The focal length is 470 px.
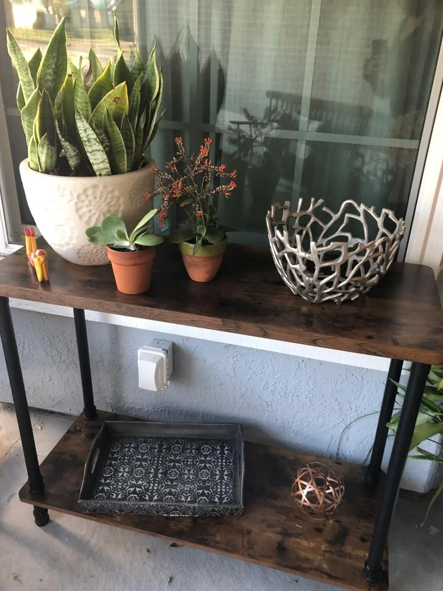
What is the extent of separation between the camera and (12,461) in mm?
1414

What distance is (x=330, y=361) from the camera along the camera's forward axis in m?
1.19

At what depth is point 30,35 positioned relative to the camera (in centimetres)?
117

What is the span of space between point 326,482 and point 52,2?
131cm

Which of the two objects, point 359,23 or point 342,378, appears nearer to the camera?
point 359,23

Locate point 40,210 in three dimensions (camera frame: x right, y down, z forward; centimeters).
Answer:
(-36, -17, 94)

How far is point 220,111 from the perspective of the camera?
114 centimetres

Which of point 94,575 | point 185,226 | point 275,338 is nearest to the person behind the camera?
point 275,338

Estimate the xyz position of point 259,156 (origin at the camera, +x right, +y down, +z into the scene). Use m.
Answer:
(0.09, -0.34, 1.15)

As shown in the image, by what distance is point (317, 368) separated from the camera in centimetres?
123

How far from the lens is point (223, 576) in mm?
1127

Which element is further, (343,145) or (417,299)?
(343,145)

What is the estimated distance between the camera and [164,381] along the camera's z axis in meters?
1.33

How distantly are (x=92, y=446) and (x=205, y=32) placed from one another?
1.06 metres

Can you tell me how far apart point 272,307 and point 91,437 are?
791 mm

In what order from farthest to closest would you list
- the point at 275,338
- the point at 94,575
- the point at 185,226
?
1. the point at 94,575
2. the point at 185,226
3. the point at 275,338

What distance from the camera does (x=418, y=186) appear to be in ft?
3.41

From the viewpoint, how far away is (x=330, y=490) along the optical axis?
1.08 meters

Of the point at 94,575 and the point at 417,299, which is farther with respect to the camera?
the point at 94,575

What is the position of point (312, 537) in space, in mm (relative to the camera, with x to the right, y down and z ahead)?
(211, 559, 1077)

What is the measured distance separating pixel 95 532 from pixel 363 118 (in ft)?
4.00

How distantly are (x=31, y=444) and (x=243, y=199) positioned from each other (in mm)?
803

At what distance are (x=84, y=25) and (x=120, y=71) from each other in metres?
0.31
